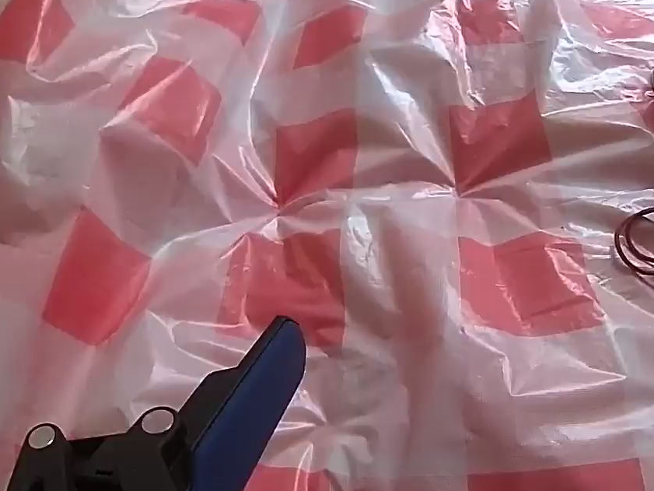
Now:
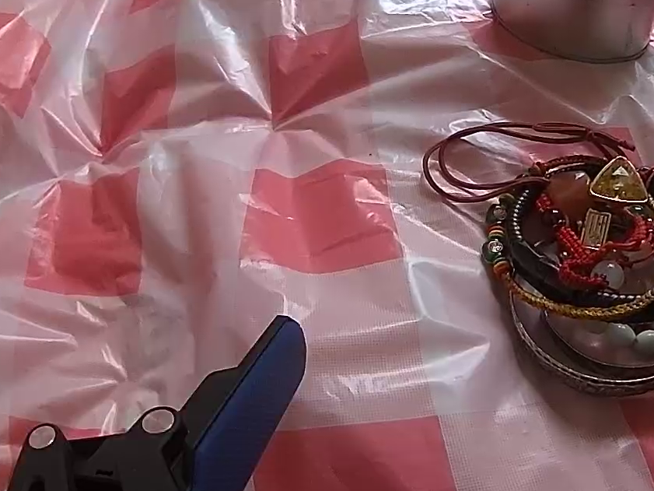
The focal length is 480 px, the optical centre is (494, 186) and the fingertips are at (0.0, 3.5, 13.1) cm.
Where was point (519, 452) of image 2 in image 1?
out of view
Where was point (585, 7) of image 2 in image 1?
out of view
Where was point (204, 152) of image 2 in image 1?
[409, 220]
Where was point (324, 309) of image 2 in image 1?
[540, 367]
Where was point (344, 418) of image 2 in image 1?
[563, 460]
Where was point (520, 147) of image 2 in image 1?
out of view
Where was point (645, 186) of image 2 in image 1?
out of view
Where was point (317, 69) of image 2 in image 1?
[500, 141]
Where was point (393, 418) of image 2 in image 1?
[604, 460]
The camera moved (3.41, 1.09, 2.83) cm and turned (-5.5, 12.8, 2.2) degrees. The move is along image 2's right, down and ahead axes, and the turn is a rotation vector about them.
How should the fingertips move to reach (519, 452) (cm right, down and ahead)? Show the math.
Match in image 1: out of view, so can't triangulate
Depth by eye ≈ 11.8 cm
Right of the camera ≈ 0.7 cm
Down from the camera ≈ 7.4 cm
Offset = (right, down, depth) - fingertips = (0.7, 7.4, 11.8) - (0.0, 3.5, 13.1) = (0.7, 3.9, -1.3) cm
Is that point where the fingertips would close? no
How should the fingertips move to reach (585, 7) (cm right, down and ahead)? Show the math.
Match in image 1: out of view, so can't triangulate
Depth by eye ≈ 22.5 cm
Right of the camera ≈ 4.6 cm
Down from the camera ≈ -8.9 cm
Offset = (right, down, depth) - fingertips = (4.6, -8.9, 22.5) - (0.0, 3.5, 13.1) = (4.6, -12.4, 9.4) cm
Is that point where the fingertips would close? no
